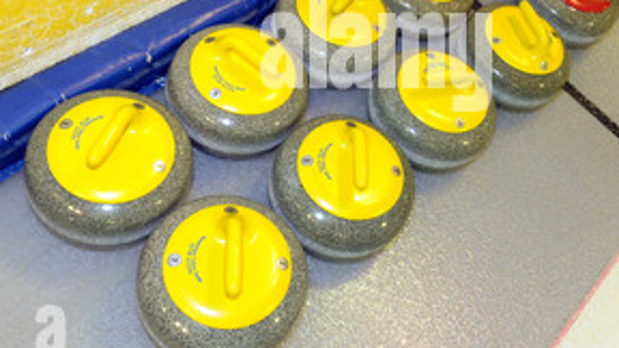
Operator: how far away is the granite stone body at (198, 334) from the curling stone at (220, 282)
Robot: 9 centimeters
